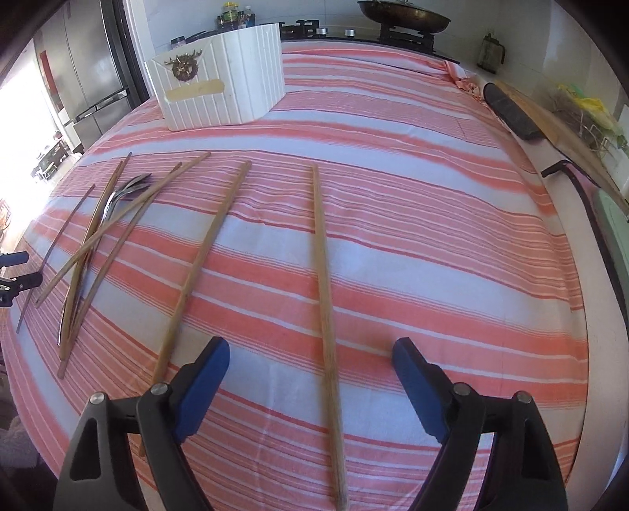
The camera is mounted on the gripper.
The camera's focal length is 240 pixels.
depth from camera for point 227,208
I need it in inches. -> 6.8
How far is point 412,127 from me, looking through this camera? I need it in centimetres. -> 22.9
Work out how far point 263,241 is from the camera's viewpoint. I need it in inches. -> 6.1
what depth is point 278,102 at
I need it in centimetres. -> 28.0
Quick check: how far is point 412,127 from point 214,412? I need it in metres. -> 0.322
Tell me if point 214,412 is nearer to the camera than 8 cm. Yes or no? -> No
